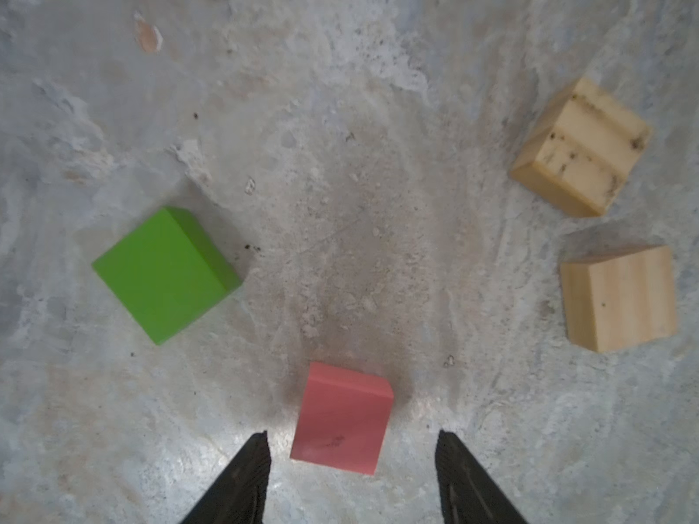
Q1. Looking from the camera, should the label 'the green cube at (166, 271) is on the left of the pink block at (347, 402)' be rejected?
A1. no

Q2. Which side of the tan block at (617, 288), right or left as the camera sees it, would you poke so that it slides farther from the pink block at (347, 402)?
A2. left

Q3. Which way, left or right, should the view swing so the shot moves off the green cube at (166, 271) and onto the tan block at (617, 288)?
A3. right

